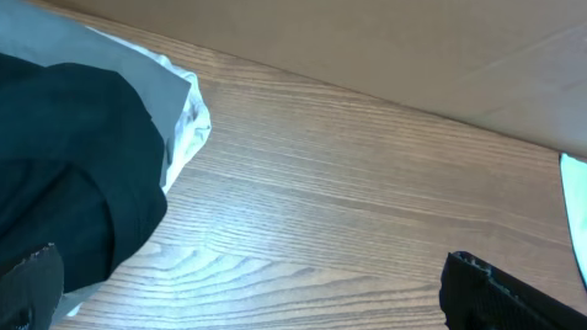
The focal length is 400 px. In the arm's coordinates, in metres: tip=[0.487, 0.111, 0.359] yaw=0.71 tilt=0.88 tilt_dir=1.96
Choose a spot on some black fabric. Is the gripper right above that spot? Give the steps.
Black fabric: pixel (10, 145)
Where the gripper would land: (126, 273)
Gap right in the picture: about -0.103 m
Gap up in the picture: about 0.083 m
Picture right, in the arm's axes = (cos(yaw), sin(yaw)) = (cos(0.71), sin(0.71)) = (0.758, 0.652)
Picture up, in the arm's axes = (-sin(yaw), cos(yaw)) = (-0.652, 0.758)
Move = gap right * picture right + gap up * picture up = -0.103 * (0.758, 0.652) + 0.083 * (-0.652, 0.758) = (-0.132, -0.004) m
New position = tip + move = (0.487, 0.111) + (-0.132, -0.004) = (0.355, 0.107) m
Length of the move = sqrt((-0.132)^2 + (-0.004)^2) = 0.132 m
Lined up (within 0.02 m)? 0.132 >= 0.02, so no
